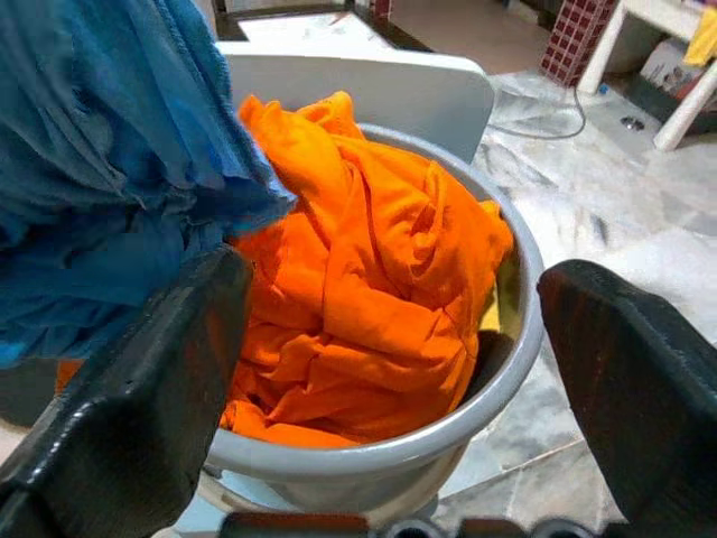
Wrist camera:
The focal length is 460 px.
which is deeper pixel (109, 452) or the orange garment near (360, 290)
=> The orange garment near (360, 290).
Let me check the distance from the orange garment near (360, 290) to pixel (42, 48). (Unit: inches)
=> Approx. 7.6 in.
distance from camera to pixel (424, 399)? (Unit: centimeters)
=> Approx. 29.3 cm.
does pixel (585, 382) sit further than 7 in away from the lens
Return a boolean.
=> False
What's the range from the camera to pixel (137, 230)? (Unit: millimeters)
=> Approx. 199 mm.
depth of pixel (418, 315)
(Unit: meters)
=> Approx. 0.284 m.
